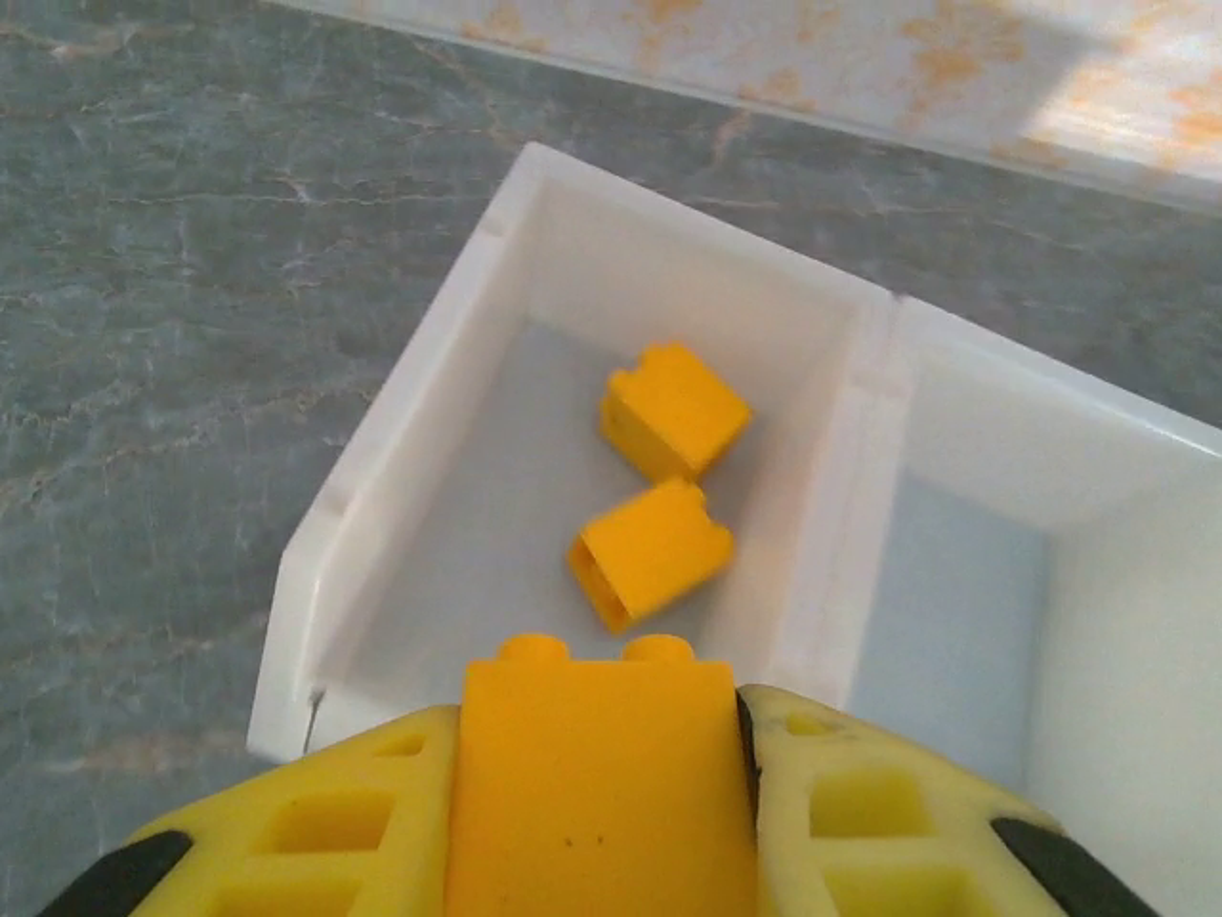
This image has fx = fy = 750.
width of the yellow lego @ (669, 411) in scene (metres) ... 0.043
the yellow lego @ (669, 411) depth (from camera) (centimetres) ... 24.6
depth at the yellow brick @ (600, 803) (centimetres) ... 7.5
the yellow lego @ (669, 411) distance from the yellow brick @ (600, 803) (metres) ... 0.180
